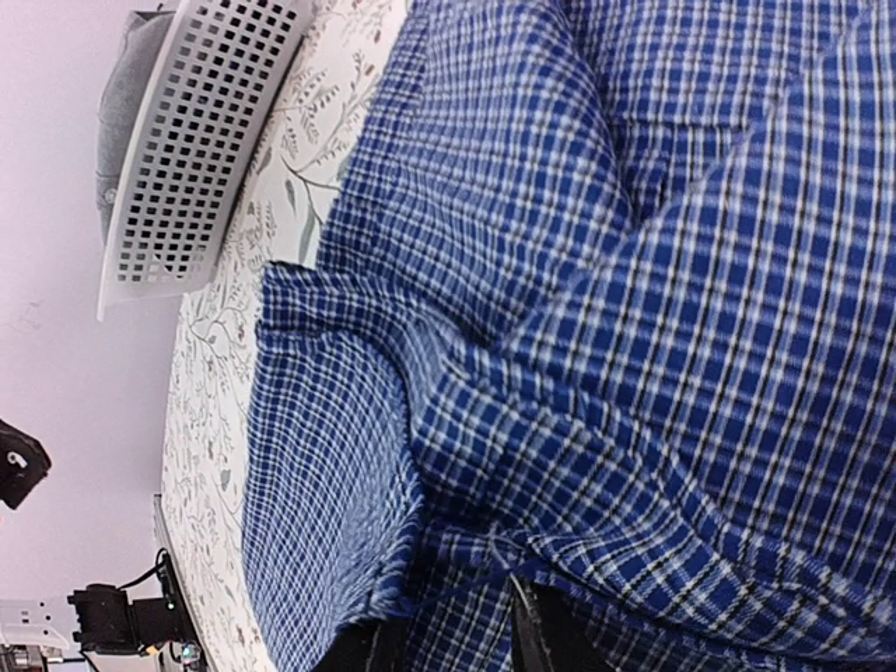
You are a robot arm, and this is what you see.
Given the gripper's current pointing direction, how far ahead of the fingertips is the cloth @ (580, 357)? Answer: 1.7 cm
How far above or below the gripper's pointing line does the white perforated plastic basket @ (228, 49) sit in the in-hand camera? Answer: Up 15.5 cm
Quick one: is the white perforated plastic basket @ (228, 49) leftward of the tool tip? Answer: Yes
